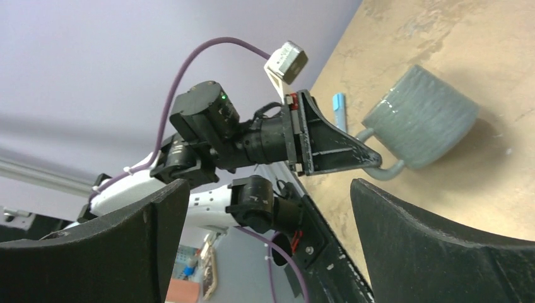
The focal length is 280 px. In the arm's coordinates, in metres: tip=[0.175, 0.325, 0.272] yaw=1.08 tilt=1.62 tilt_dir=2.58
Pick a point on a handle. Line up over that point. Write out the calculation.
Handle: at (382, 173)
Spot straight below the gripper: (505, 276)
Error right in the image ~ -0.038 m
Error up in the image ~ 0.113 m
Image right, in the arm's axes = (cos(yaw), sin(yaw)) = (cos(1.08), sin(1.08)) = (0.471, 0.882)
Image up, in the arm's axes = (-sin(yaw), cos(yaw)) = (-0.882, 0.471)
Move = error right * image right + error up * image up = -0.038 * (0.471, 0.882) + 0.113 * (-0.882, 0.471) = (-0.118, 0.020) m
New position = tip + move = (0.175, 0.325) + (-0.118, 0.020) = (0.057, 0.345) m
Distance to move = sqrt((-0.118)**2 + 0.020**2) = 0.120 m
Already lined up (within 0.02 m)? 0.120 >= 0.02, so no
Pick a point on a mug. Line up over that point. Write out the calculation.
Mug: at (420, 120)
Spot straight below the gripper: (505, 276)
Error right in the image ~ 0.035 m, ignoring height (the point only appears left of the landing spot because of the viewpoint)
Error up in the image ~ 0.124 m
Image right, in the arm's axes = (cos(yaw), sin(yaw)) = (cos(1.08), sin(1.08)) = (0.471, 0.882)
Image up, in the arm's axes = (-sin(yaw), cos(yaw)) = (-0.882, 0.471)
Move = error right * image right + error up * image up = 0.035 * (0.471, 0.882) + 0.124 * (-0.882, 0.471) = (-0.093, 0.089) m
New position = tip + move = (0.175, 0.325) + (-0.093, 0.089) = (0.082, 0.414) m
Distance to move = sqrt((-0.093)**2 + 0.089**2) = 0.129 m
Already lined up (within 0.02 m)? 0.129 >= 0.02, so no
